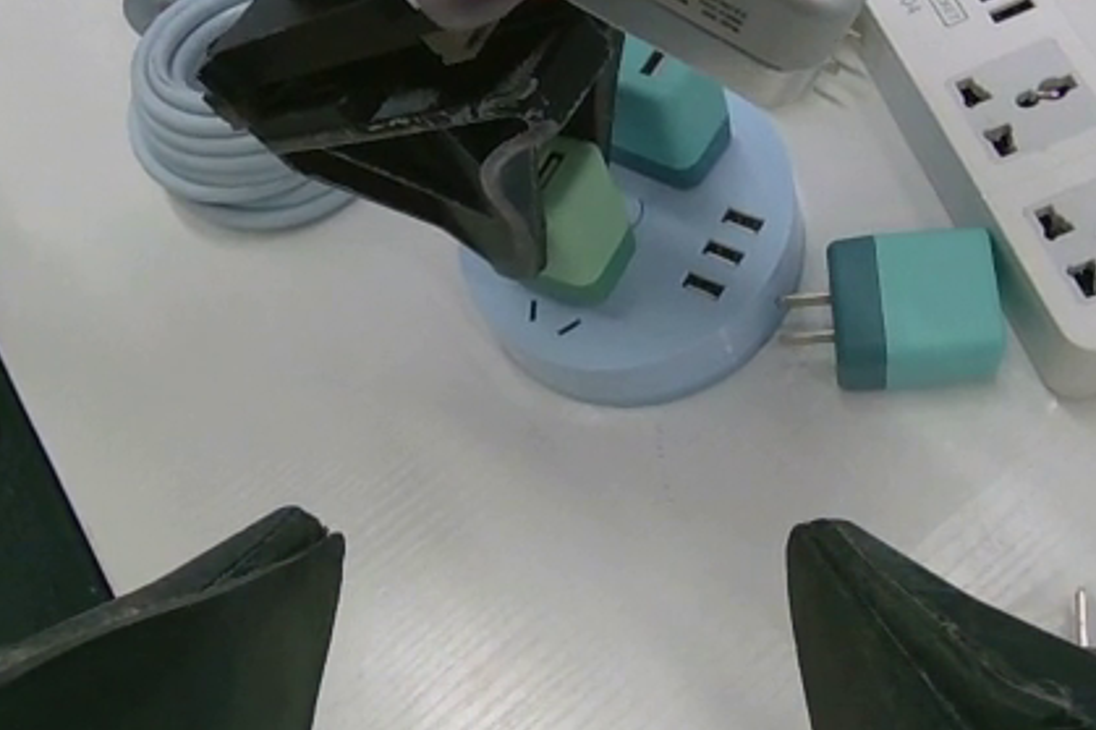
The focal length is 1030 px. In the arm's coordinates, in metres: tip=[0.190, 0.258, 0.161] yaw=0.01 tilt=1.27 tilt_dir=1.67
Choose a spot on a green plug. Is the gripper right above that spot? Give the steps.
Green plug: at (584, 228)
Where the gripper would land: (719, 680)
Offset right in the picture ≈ -0.021 m
Offset up in the picture ≈ 0.110 m
Picture right, in the arm's axes = (cos(yaw), sin(yaw)) = (cos(0.01), sin(0.01)) = (1.000, 0.010)
Picture up, in the arm's axes = (-sin(yaw), cos(yaw)) = (-0.010, 1.000)
Move = offset right × picture right + offset up × picture up = -0.021 × (1.000, 0.010) + 0.110 × (-0.010, 1.000) = (-0.022, 0.110) m
Goal = tip + move = (0.190, 0.258) + (-0.022, 0.110) = (0.168, 0.368) m
Length of the move = √((-0.022)² + 0.110²) = 0.112 m
Lined up (within 0.02 m)? 0.112 ≥ 0.02, so no
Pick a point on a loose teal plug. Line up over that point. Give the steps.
Loose teal plug: at (916, 307)
Where the gripper would land: (719, 680)
Offset right in the picture ≈ 0.064 m
Offset up in the picture ≈ 0.095 m
Picture right, in the arm's axes = (cos(yaw), sin(yaw)) = (cos(0.01), sin(0.01)) = (1.000, 0.010)
Picture up, in the arm's axes = (-sin(yaw), cos(yaw)) = (-0.010, 1.000)
Move = offset right × picture right + offset up × picture up = 0.064 × (1.000, 0.010) + 0.095 × (-0.010, 1.000) = (0.063, 0.096) m
Goal = tip + move = (0.190, 0.258) + (0.063, 0.096) = (0.253, 0.354) m
Length of the move = √(0.063² + 0.096²) = 0.115 m
Lined up before the move (within 0.02 m)? 0.115 ≥ 0.02, so no
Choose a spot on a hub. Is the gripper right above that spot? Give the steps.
Hub: at (650, 325)
Where the gripper would land: (719, 680)
Offset right in the picture ≈ -0.012 m
Offset up in the picture ≈ 0.099 m
Picture right, in the arm's axes = (cos(yaw), sin(yaw)) = (cos(0.01), sin(0.01)) = (1.000, 0.010)
Picture up, in the arm's axes = (-sin(yaw), cos(yaw)) = (-0.010, 1.000)
Move = offset right × picture right + offset up × picture up = -0.012 × (1.000, 0.010) + 0.099 × (-0.010, 1.000) = (-0.013, 0.099) m
Goal = tip + move = (0.190, 0.258) + (-0.013, 0.099) = (0.177, 0.357) m
Length of the move = √((-0.013)² + 0.099²) = 0.100 m
Lined up (within 0.02 m)? 0.100 ≥ 0.02, so no
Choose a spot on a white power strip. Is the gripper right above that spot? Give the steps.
White power strip: at (1055, 181)
Where the gripper would land: (719, 680)
Offset right in the picture ≈ 0.104 m
Offset up in the picture ≈ 0.127 m
Picture right, in the arm's axes = (cos(yaw), sin(yaw)) = (cos(0.01), sin(0.01)) = (1.000, 0.010)
Picture up, in the arm's axes = (-sin(yaw), cos(yaw)) = (-0.010, 1.000)
Move = offset right × picture right + offset up × picture up = 0.104 × (1.000, 0.010) + 0.127 × (-0.010, 1.000) = (0.103, 0.128) m
Goal = tip + move = (0.190, 0.258) + (0.103, 0.128) = (0.293, 0.386) m
Length of the move = √(0.103² + 0.128²) = 0.164 m
Lined up (within 0.02 m)? 0.164 ≥ 0.02, so no
